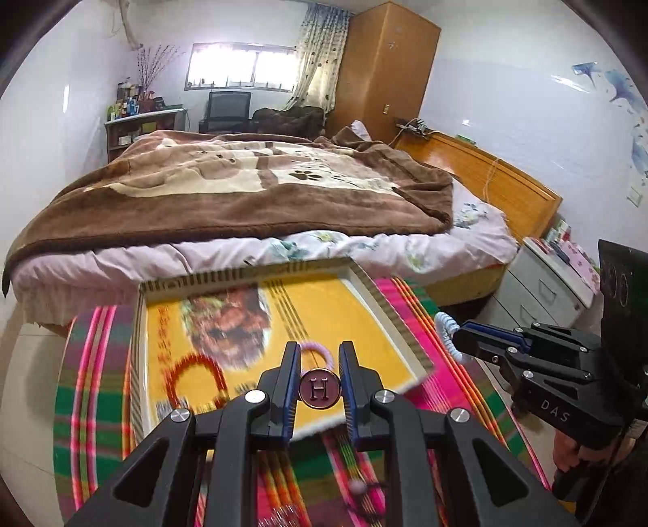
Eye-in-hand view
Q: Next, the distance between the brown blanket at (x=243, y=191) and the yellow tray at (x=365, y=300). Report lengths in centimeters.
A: approximately 55.7 centimetres
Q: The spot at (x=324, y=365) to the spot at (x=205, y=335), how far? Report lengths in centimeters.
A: approximately 14.6 centimetres
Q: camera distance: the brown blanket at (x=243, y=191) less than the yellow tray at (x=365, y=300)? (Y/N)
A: N
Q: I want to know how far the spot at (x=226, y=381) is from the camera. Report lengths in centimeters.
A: approximately 23.5 centimetres
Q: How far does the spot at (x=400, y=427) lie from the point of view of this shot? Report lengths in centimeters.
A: approximately 6.3 centimetres
